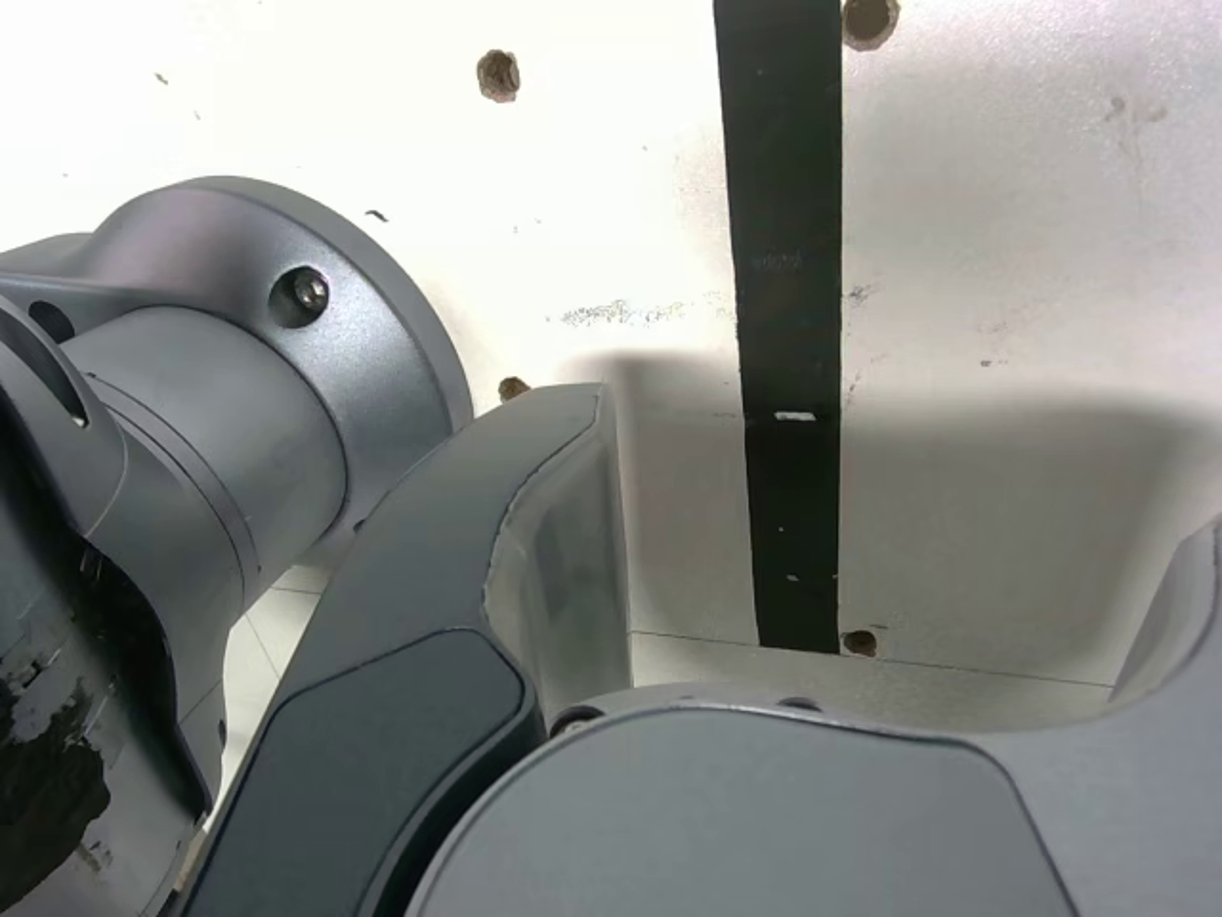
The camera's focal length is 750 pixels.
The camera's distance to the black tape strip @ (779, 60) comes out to 12.2 cm.
